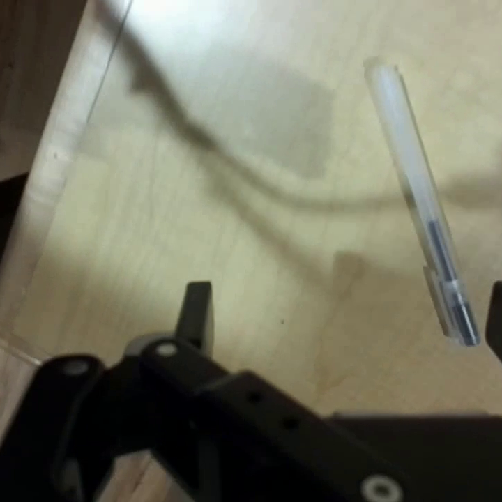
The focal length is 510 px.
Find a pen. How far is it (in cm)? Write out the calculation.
Position in the image: (424, 201)
Endpoints: (379, 60), (465, 345)
Apparent size = √((465 − 379)² + (345 − 60)²) = 298 px
True size ≈ 14.4 cm
Distance from the camera = focal length × true size / apparent size = 510 × 14.4 / 298 = 24.6 cm
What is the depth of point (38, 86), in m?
1.133
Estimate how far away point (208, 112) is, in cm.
24.9
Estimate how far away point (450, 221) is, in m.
0.245
